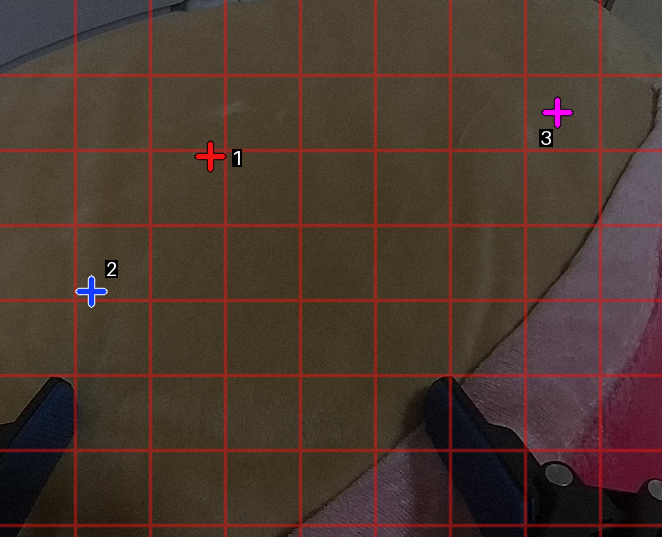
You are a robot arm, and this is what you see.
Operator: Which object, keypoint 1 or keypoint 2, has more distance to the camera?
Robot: keypoint 1
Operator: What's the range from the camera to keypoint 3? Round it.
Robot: 0.24 metres
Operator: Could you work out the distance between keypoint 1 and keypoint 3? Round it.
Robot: 0.23 metres
